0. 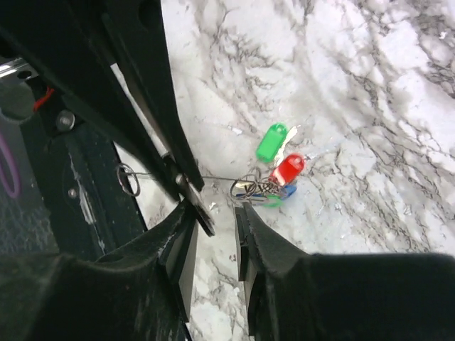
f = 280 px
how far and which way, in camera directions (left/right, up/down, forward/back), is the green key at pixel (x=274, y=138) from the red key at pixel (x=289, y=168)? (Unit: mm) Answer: 15 to the left, 34 up, 11 forward
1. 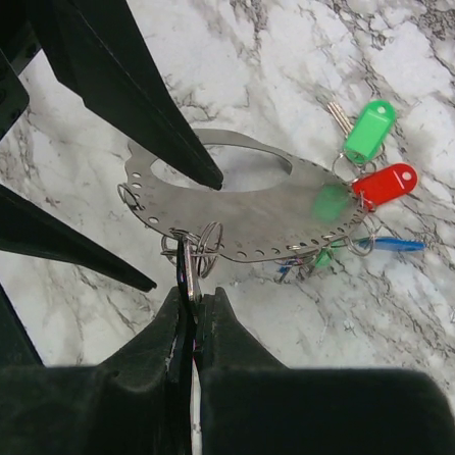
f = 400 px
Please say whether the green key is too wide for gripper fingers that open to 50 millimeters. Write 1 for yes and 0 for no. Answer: 0
